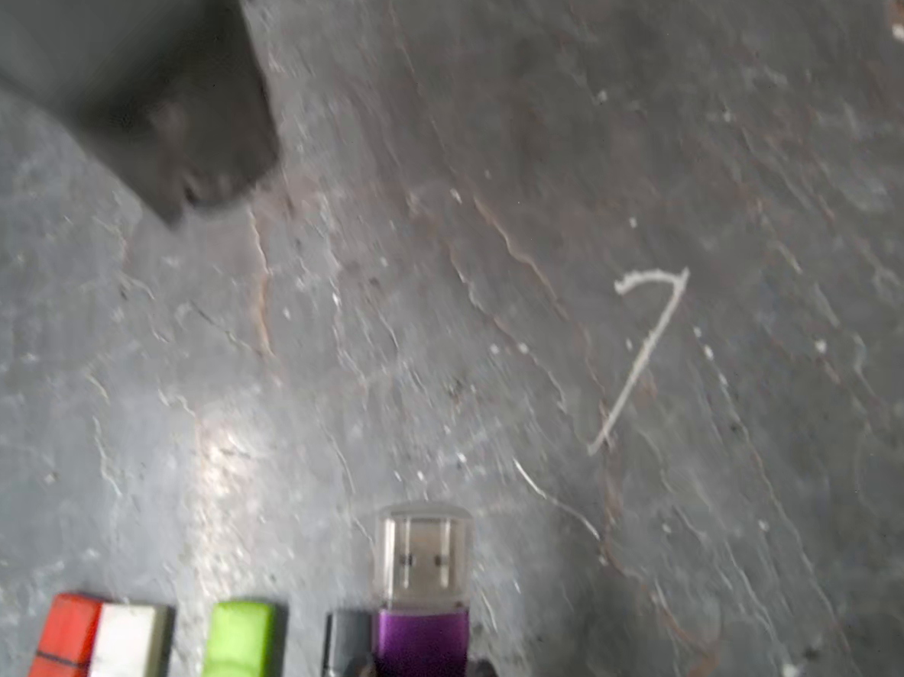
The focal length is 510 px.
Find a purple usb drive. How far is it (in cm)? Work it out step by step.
Location: (423, 549)
Endpoints: (375, 652), (466, 654)
Size in pixels = √((466 - 375)² + (654 - 652)²) = 91 px
Physical size ≈ 1.6 cm
Depth = focal length · physical size / size in pixels = 510 · 1.6 / 91 = 9.0 cm
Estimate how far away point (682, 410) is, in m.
0.168
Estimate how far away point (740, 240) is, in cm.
18.2
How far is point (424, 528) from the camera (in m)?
0.094
